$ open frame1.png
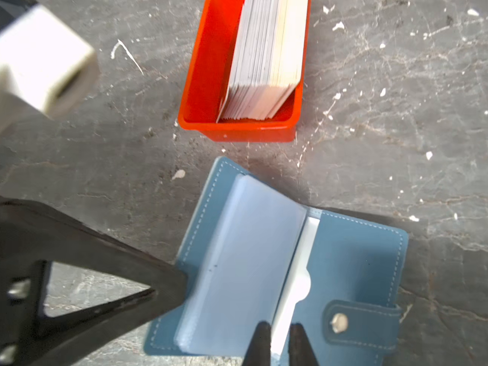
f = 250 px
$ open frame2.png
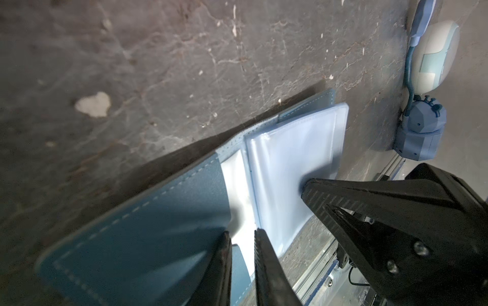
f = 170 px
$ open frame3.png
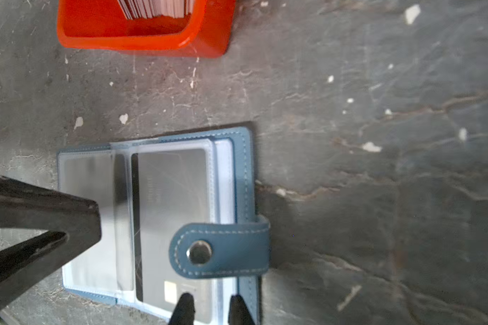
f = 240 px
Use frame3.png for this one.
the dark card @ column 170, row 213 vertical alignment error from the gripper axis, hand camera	0.5 cm up
